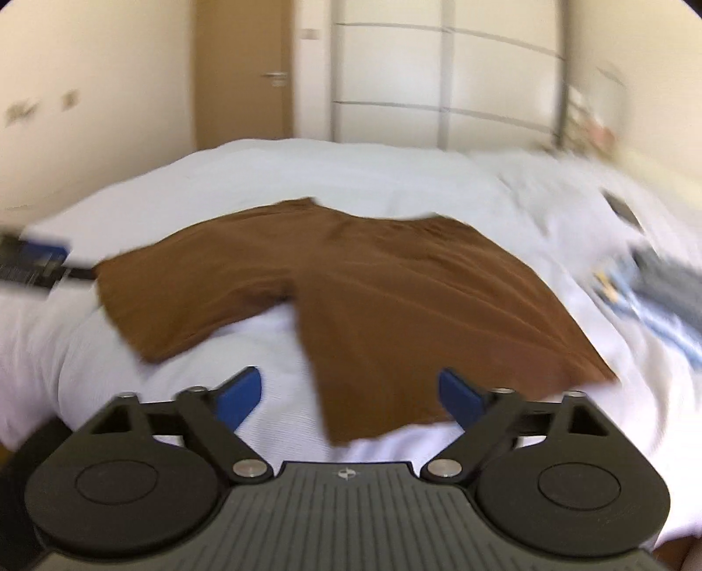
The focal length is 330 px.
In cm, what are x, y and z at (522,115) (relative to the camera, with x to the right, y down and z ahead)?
(121.0, -133.4, 184.6)

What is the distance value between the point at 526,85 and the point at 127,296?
8.371ft

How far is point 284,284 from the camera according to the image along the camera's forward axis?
309 millimetres

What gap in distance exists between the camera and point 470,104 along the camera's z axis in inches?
73.93

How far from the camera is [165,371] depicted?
0.232 metres

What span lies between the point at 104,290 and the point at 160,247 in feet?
0.341

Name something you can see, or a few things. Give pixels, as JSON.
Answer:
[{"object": "folded clothes", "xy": [658, 281]}]

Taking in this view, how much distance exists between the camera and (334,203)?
0.623 meters

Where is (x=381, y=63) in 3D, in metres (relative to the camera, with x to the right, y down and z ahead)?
(0.192, -1.633, 1.807)

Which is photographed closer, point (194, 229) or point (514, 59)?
point (194, 229)

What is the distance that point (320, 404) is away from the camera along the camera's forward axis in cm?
22.4

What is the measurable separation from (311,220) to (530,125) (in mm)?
2260

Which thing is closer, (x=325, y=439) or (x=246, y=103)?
(x=325, y=439)

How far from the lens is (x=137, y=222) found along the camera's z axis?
51.5 cm

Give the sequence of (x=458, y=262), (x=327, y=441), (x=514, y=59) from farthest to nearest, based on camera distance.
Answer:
1. (x=514, y=59)
2. (x=458, y=262)
3. (x=327, y=441)

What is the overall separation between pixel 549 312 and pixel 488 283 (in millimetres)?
74

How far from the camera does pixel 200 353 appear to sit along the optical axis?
25.1 cm

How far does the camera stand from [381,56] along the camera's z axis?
1.778 m
